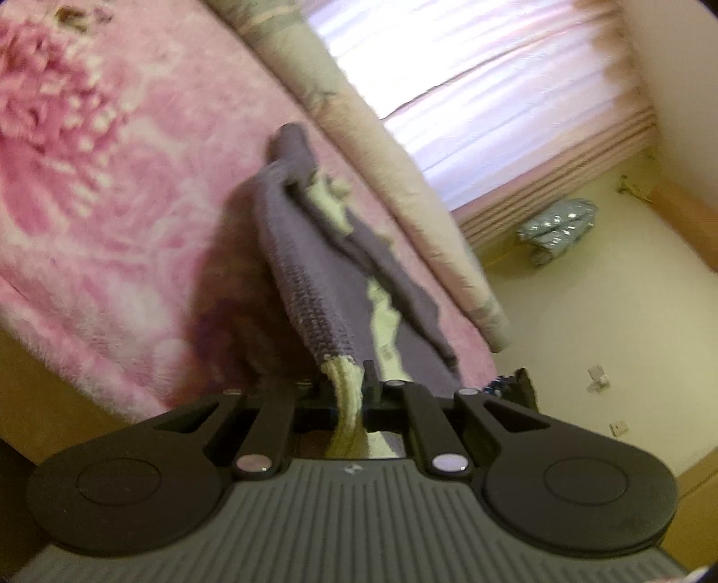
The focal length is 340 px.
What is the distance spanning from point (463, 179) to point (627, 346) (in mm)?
1577

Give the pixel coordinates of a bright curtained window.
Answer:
(485,90)

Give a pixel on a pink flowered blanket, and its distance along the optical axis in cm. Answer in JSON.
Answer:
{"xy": [99, 189], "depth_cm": 14.9}

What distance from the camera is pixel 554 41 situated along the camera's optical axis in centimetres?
143.5

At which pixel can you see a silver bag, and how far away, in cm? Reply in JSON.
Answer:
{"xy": [557, 229], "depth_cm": 208.2}

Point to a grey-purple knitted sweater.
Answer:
(310,269)

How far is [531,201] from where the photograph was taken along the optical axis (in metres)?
2.174

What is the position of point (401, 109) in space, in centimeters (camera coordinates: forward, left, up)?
(182.2, -29.6, 105.2)

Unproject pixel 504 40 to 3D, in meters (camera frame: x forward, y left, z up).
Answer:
(1.489, -0.932, 1.492)

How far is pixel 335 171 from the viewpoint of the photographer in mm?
664

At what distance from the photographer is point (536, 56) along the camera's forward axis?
152.9 centimetres

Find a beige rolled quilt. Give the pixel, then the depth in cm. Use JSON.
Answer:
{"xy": [373, 148], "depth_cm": 78.8}

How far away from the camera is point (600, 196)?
2171 mm

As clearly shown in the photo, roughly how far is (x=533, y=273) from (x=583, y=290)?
18.22 inches

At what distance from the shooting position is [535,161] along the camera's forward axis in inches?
79.00

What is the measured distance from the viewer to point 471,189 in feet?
7.116

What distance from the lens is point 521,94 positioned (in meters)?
1.715

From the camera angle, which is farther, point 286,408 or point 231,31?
point 231,31

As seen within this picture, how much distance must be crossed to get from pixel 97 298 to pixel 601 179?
3.034 m

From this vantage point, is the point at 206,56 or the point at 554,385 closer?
the point at 206,56

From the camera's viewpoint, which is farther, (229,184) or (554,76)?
(554,76)

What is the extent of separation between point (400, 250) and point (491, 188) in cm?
171.9
